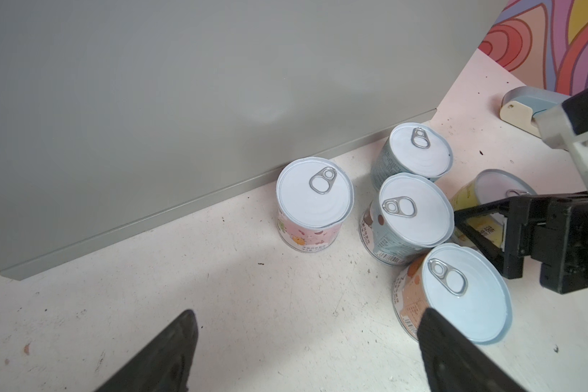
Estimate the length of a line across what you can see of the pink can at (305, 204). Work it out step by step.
True span: about 7.1 cm
Opposite edges: (277, 204), (353, 204)
Span in the image = 353 - 277 = 76 px
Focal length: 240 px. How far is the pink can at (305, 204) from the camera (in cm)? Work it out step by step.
Depth = focal length * true span / span in the image = 240 * 7.1 / 76 = 22.4 cm
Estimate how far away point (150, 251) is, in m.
0.24
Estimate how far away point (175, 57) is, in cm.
14.4
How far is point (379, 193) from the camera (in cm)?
23.6
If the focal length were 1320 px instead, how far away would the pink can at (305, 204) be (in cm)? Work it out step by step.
Depth = focal length * true span / span in the image = 1320 * 7.1 / 76 = 123.3 cm
